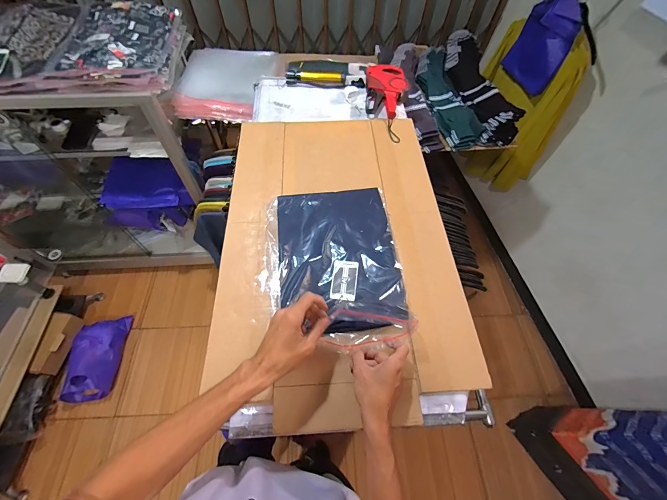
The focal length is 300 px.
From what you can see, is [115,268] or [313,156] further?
[115,268]

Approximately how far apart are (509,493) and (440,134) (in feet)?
4.743

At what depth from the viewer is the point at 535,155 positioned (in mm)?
1409

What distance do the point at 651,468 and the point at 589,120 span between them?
50.93 inches

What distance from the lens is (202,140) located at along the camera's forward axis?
1.384 metres

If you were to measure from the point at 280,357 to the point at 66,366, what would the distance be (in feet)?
4.856

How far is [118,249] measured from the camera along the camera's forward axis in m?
1.603

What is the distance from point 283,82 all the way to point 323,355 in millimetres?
872

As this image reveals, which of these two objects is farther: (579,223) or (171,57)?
(579,223)

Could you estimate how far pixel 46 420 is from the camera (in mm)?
1290

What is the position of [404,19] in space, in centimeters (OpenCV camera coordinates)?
(42.7, -138.5, 179.8)

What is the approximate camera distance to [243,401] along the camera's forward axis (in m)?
0.419

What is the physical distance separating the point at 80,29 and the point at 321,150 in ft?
2.759

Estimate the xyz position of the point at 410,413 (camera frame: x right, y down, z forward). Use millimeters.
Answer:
(128, 272, 498)

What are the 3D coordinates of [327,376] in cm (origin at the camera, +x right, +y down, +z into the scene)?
(-1.0, 22.4, 52.9)

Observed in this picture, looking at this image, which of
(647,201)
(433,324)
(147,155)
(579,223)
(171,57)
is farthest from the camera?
(579,223)

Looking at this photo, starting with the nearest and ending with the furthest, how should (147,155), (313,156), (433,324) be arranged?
(433,324)
(313,156)
(147,155)

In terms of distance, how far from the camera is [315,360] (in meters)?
0.533

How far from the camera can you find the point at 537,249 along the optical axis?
1.566 metres

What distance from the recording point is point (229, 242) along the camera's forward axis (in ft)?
2.205

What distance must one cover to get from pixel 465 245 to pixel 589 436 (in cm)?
79.2

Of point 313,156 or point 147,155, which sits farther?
point 147,155

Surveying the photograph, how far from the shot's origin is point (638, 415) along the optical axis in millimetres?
992
